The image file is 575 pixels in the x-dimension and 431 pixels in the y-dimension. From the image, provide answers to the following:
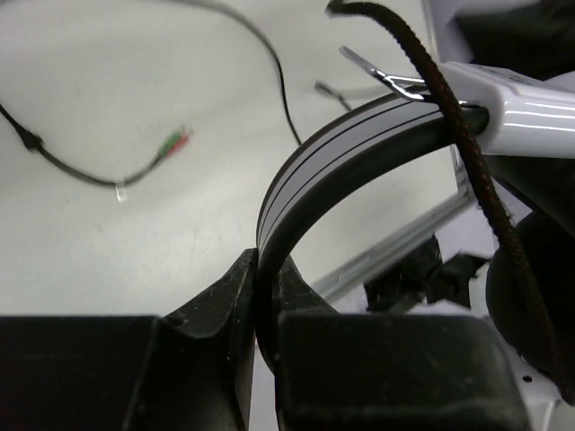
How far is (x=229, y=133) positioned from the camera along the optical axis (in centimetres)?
46.9

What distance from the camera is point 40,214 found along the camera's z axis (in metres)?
0.37

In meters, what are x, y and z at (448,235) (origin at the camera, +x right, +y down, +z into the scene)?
(0.351, 0.035, 0.733)

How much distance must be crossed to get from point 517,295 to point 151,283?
1.253 ft

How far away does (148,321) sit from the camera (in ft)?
0.13

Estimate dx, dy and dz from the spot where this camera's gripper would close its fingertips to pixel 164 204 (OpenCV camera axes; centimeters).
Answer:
(-13.7, -3.5, 28.2)

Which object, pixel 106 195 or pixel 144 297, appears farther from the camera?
pixel 144 297

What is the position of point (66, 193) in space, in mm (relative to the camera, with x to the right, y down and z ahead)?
(-230, -27, 377)

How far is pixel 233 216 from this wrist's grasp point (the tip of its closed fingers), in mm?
337

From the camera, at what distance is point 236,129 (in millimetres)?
474

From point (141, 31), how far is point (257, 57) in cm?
15.1

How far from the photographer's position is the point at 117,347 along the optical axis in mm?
32

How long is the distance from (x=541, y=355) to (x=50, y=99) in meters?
0.45

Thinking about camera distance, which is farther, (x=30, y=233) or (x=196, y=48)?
(x=196, y=48)

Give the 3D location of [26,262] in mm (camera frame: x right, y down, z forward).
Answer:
(-264, 45, 362)

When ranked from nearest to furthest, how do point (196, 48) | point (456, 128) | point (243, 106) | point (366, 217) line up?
point (456, 128)
point (196, 48)
point (243, 106)
point (366, 217)

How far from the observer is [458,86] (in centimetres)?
9.7

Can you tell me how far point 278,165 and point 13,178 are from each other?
1.027 feet

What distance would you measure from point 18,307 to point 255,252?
0.35 metres

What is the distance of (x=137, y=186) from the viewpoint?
41.4 cm

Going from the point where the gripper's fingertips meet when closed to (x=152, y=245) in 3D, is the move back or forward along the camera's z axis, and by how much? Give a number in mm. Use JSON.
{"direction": "forward", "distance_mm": 278}

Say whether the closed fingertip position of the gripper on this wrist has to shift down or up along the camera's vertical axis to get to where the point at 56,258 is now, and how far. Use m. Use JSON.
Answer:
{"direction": "down", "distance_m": 0.026}

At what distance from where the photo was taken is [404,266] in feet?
2.11

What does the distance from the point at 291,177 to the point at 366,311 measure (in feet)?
1.82

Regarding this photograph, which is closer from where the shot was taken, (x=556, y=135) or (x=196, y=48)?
(x=556, y=135)

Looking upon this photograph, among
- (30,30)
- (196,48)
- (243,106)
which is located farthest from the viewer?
(243,106)

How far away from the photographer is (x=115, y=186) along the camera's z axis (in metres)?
0.40
